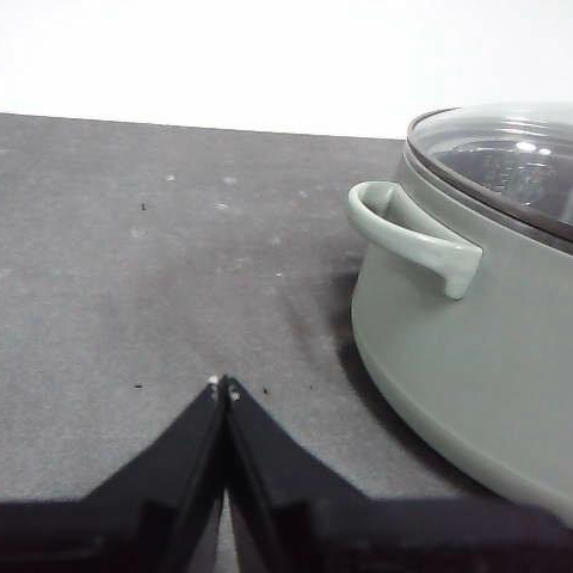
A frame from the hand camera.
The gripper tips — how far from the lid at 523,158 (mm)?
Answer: 283 millimeters
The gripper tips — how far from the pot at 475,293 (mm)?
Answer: 137 millimeters
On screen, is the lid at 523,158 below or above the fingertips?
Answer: above
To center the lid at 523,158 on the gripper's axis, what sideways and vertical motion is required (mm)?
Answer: right: 179 millimeters / up: 30 millimeters
